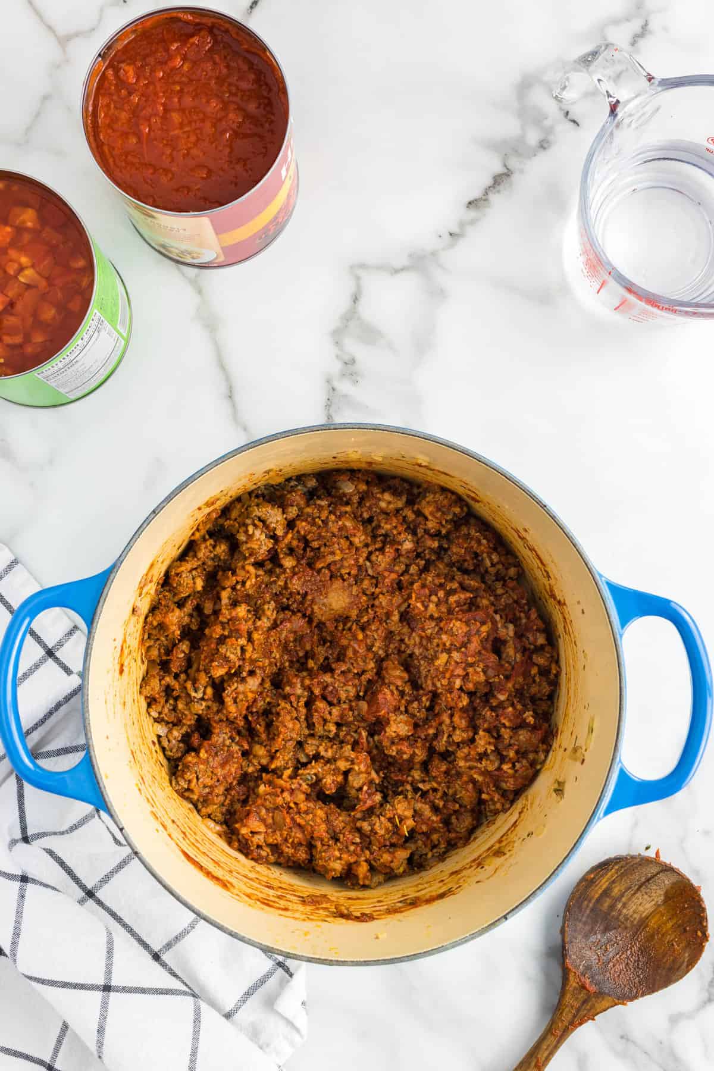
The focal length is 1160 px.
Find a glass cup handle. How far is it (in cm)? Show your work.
Position in the image: (605, 75)
Edges: (560, 80), (648, 71)
Apparent size = sqrt((648 - 560)^2 + (80 - 71)^2) = 88 px
Actual size ≈ 4.8 cm
Depth = focal length * actual size / apparent size = 1160 * 4.8 / 88 = 63.3 cm
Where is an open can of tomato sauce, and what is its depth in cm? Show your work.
Position in the image: (193, 134)
Edges: (152, 12), (238, 262)
Apparent size = sqrt((238 - 152)^2 + (262 - 12)^2) = 264 px
Actual size ≈ 13.1 cm
Depth = focal length * actual size / apparent size = 1160 * 13.1 / 264 = 57.6 cm
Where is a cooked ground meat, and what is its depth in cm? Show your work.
Position in the image: (347, 676)
Edges: (190, 541), (507, 808)
Apparent size = sqrt((507 - 190)^2 + (808 - 541)^2) = 414 px
Actual size ≈ 21.3 cm
Depth = focal length * actual size / apparent size = 1160 * 21.3 / 414 = 59.7 cm
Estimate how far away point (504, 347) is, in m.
0.656
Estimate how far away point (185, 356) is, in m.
0.651
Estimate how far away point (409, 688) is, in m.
0.592
